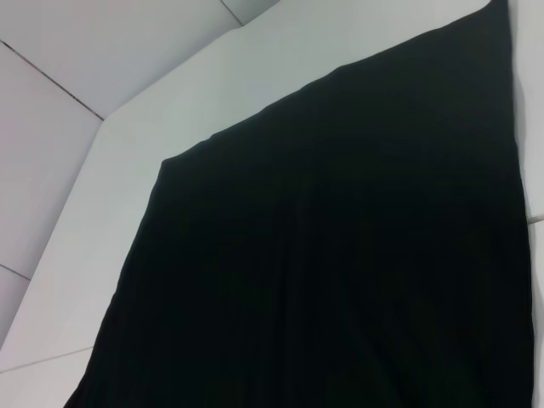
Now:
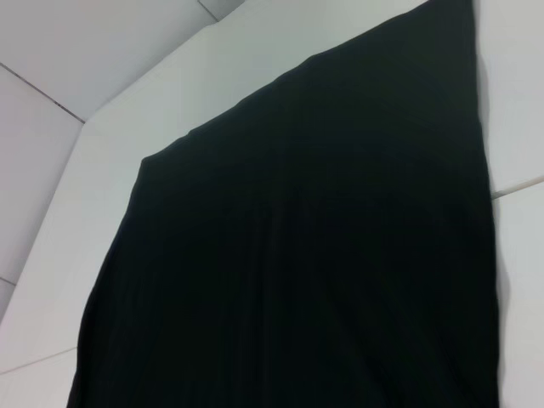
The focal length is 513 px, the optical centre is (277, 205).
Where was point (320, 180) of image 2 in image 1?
[347, 193]
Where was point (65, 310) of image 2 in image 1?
[80, 309]
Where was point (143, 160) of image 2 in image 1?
[163, 161]
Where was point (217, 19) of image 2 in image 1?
[242, 22]
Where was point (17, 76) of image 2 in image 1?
[39, 71]
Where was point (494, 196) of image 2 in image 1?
[530, 221]
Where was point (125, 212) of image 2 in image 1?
[144, 213]
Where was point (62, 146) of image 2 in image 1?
[80, 143]
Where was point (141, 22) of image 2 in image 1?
[165, 23]
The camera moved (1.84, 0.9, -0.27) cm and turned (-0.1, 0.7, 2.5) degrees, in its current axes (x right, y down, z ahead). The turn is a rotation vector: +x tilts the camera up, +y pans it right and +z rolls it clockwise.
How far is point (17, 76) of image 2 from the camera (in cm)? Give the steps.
Match in image 1: (39, 71)
Lens distortion: small
With the camera's turn undone = (39, 71) rotated by (0.1, -0.7, -2.5) degrees = (26, 80)
Disparity in x = 26 - 17 = 9 px, too small to triangulate
Depth by eye ≈ 107.7 cm
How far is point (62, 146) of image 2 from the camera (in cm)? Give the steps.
Match in image 1: (80, 143)
Lens distortion: small
With the camera's turn undone = (80, 143) rotated by (0.1, -0.7, -2.5) degrees = (70, 151)
Disparity in x = 70 - 62 = 8 px, too small to triangulate
Depth by eye ≈ 112.9 cm
